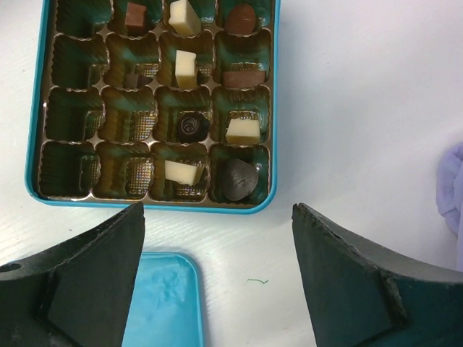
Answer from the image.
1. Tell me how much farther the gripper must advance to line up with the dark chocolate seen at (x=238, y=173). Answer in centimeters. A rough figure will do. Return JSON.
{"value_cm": 7}
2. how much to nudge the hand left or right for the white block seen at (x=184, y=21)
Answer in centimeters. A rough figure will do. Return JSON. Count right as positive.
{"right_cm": -3}
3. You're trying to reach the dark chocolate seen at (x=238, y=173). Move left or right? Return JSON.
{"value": "right"}
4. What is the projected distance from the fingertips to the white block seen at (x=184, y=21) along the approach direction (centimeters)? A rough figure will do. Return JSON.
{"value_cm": 17}
